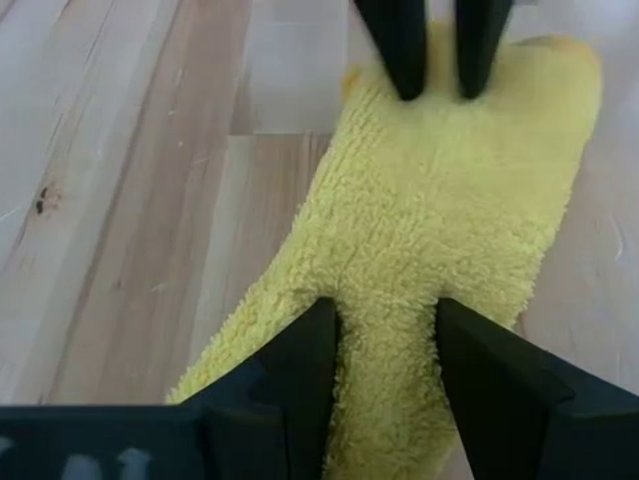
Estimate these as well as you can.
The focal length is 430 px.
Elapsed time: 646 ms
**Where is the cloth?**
On the wooden surface

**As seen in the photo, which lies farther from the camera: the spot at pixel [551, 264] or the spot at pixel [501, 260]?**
The spot at pixel [551, 264].

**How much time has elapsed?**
646 ms

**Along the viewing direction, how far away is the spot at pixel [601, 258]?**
138 mm.

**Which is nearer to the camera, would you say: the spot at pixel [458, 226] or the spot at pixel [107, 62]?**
The spot at pixel [458, 226].

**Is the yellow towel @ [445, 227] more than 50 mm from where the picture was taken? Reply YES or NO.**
YES.

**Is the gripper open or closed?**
The gripper is open, with a gap between its fingers.

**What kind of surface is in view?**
A light wooden surface

